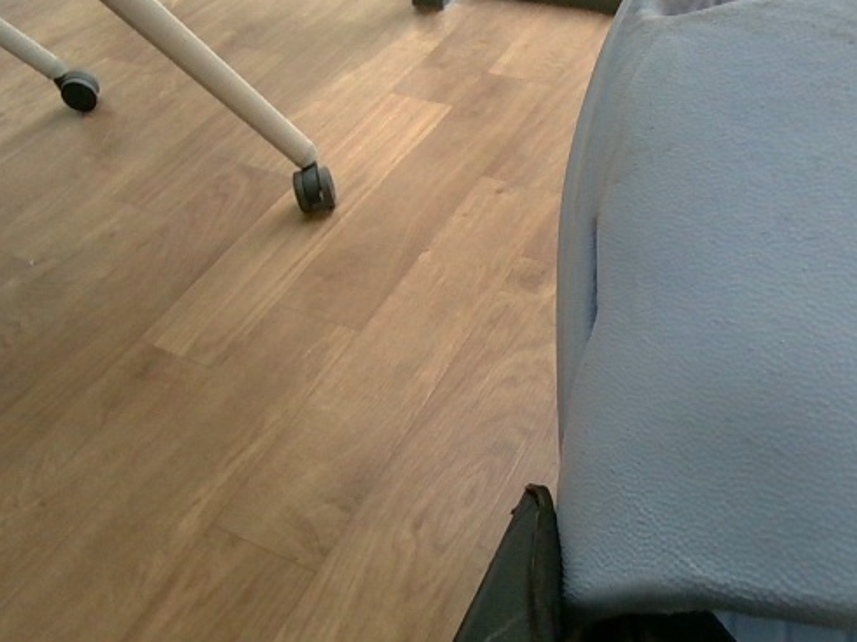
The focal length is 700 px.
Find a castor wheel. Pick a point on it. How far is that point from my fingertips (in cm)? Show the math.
Where the fingertips would meet: at (560, 507), depth ≈ 10.2 cm
Castor wheel: at (313, 184), depth ≈ 83.5 cm
Forward = object depth − fingertip depth = 83.5 − 10.2 = 73.3 cm
Right of the fingertips ≈ -23.3 cm
Down from the fingertips ≈ -23.3 cm
Straight-line distance = √(forward² + right² + down²) = √(73.3² + (-23.3)² + (-23.3)²) = 80.4 cm
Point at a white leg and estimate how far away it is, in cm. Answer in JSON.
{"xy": [157, 27], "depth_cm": 62.5}
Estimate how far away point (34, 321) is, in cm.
76.9
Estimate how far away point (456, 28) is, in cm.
113.3
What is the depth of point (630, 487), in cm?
7.2
